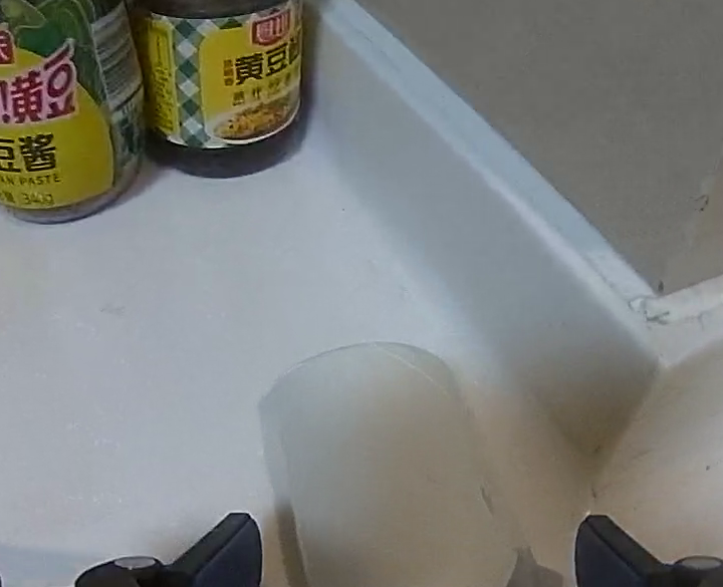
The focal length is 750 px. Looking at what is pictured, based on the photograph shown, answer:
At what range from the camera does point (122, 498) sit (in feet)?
0.62

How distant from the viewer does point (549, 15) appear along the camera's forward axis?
0.597 feet

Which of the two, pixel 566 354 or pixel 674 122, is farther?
pixel 566 354

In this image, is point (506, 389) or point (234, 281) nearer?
point (506, 389)

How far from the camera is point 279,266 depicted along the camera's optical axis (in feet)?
0.84

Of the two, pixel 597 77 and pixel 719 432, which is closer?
pixel 597 77

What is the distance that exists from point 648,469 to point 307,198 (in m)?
0.16

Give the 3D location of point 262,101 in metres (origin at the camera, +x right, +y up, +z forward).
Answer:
(-0.037, 0.071, 0.272)

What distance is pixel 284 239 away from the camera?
0.27 meters

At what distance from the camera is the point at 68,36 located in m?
0.22

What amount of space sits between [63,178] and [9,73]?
4.4 centimetres

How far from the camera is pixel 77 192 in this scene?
25.3 centimetres

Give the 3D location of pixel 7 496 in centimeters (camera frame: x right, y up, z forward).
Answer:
(-9.9, -5.4, 18.6)

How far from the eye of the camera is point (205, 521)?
187 millimetres

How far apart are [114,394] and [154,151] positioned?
11.6 cm

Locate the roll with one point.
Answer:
(387, 505)

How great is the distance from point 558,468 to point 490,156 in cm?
9.2

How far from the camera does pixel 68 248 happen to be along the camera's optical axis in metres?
0.26
